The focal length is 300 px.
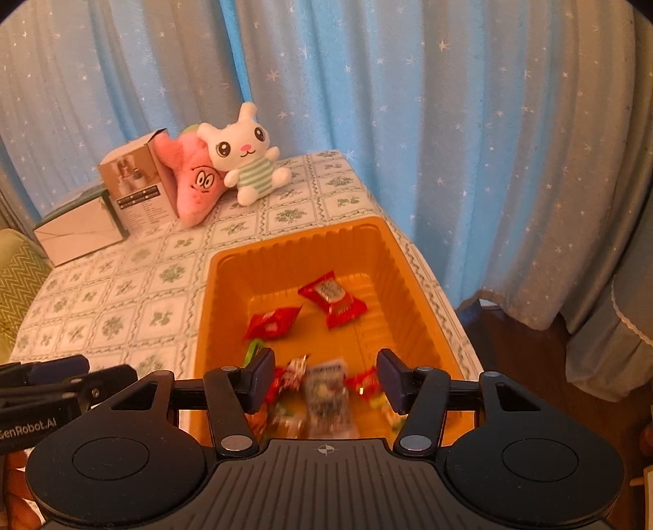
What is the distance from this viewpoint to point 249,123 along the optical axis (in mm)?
516

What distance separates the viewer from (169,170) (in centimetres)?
56.1

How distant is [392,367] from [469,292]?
1.178 metres

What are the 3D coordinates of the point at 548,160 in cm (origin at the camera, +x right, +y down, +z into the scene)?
(67.5, -36.9, 68.5)

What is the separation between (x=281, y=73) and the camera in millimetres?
585

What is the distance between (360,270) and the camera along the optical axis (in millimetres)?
391

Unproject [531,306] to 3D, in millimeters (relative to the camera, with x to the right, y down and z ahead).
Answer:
(837, 98, 1031)

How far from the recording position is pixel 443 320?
324 millimetres

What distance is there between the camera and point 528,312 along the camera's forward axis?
1.056 metres

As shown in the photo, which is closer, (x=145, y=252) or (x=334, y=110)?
(x=145, y=252)

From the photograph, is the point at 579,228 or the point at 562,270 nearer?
the point at 579,228

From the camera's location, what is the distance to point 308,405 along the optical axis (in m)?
0.257

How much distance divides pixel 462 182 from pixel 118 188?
0.854 metres

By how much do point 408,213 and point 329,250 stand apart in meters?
0.609

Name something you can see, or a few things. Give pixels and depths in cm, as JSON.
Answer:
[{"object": "orange plastic tray", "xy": [392, 261], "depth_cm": 31.7}, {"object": "white rabbit plush", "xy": [245, 153], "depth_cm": 51.7}, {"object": "red wrapped date candy", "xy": [333, 299], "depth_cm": 33.3}]

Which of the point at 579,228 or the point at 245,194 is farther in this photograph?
the point at 579,228

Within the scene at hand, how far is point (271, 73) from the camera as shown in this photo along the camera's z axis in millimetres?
583

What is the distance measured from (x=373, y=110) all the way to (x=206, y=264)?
1.856 feet
